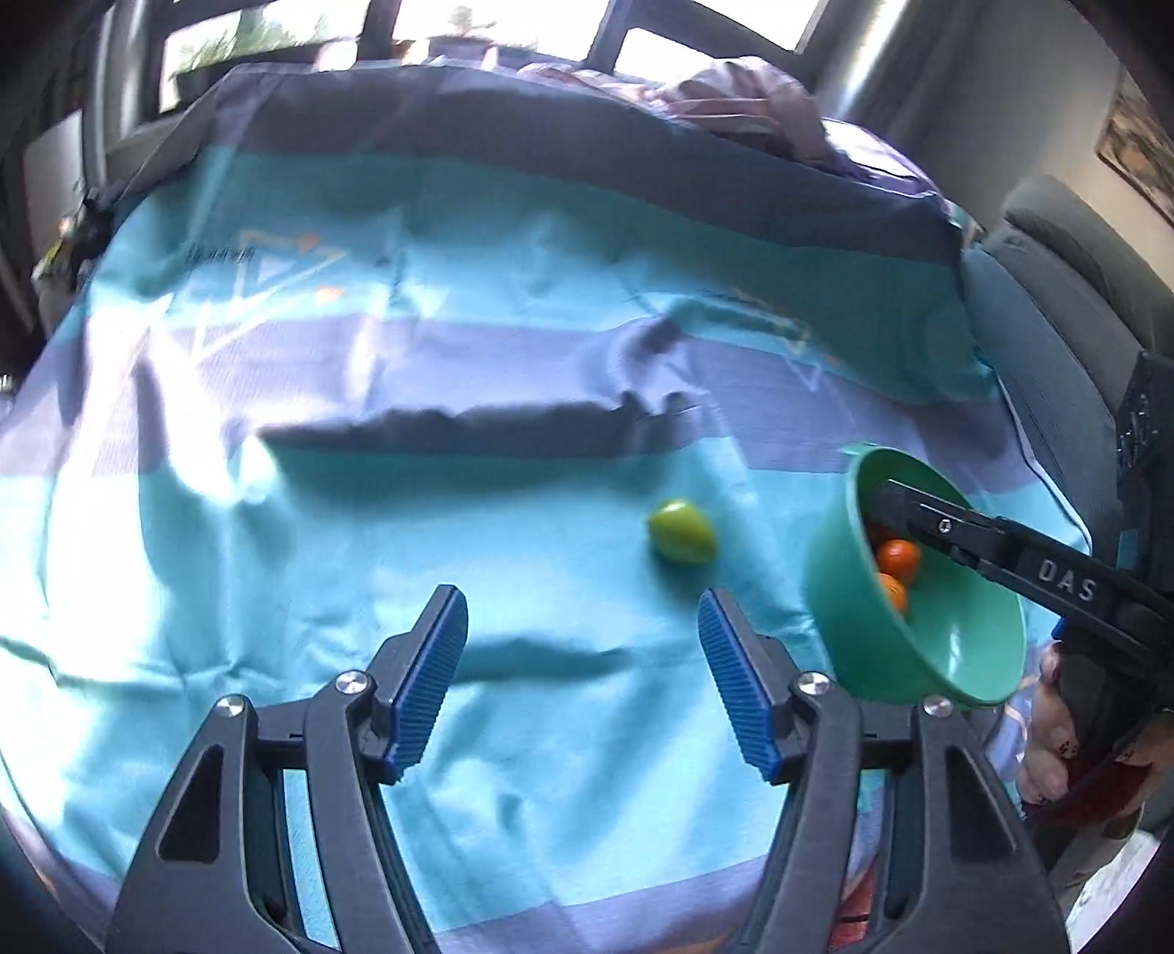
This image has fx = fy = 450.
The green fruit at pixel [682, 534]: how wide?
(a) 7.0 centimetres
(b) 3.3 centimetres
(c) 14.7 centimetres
b
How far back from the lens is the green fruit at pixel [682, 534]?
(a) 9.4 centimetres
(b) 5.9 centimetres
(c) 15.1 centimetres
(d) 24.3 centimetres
d
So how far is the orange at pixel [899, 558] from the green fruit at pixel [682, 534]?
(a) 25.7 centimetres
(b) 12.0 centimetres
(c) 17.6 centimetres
c
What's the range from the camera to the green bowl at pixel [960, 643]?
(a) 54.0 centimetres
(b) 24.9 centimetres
b
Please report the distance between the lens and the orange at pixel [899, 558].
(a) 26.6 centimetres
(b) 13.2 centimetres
a
